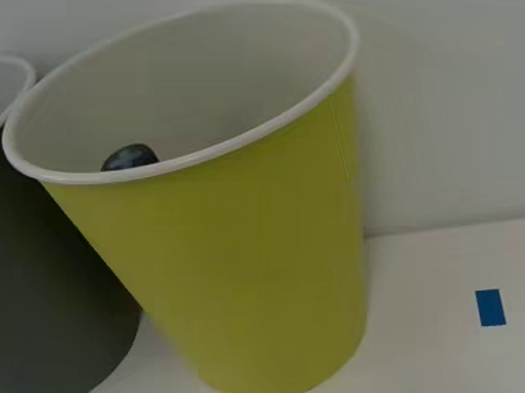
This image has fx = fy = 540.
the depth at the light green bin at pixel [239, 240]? 0.281 meters
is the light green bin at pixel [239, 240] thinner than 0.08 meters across no
